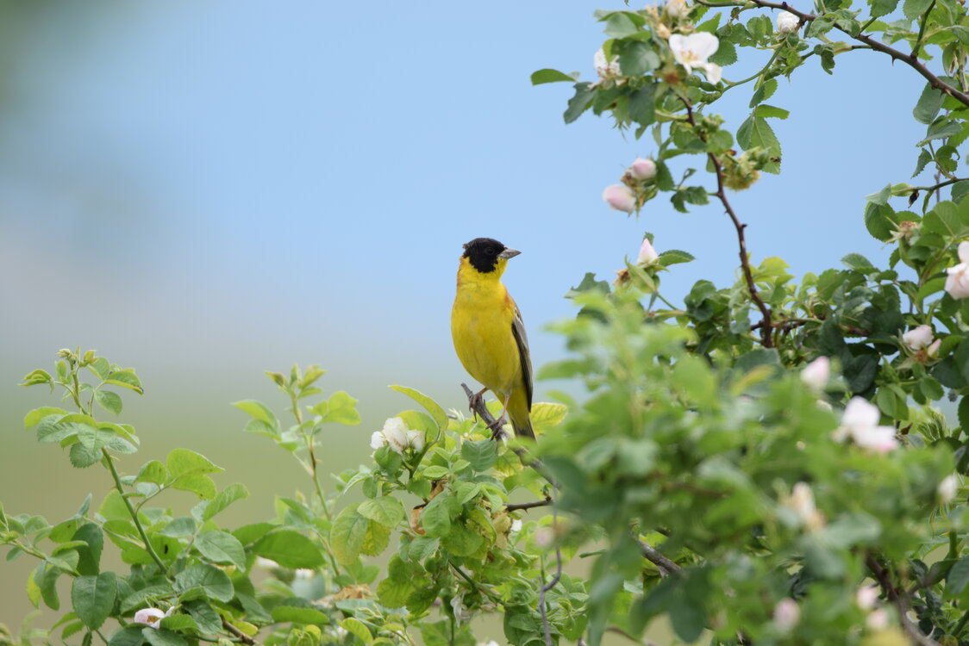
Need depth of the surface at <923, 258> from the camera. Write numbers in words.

ninety-five centimetres

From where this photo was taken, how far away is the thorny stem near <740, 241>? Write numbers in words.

ninety-two centimetres

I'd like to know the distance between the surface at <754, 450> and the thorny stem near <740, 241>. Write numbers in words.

twenty-one centimetres

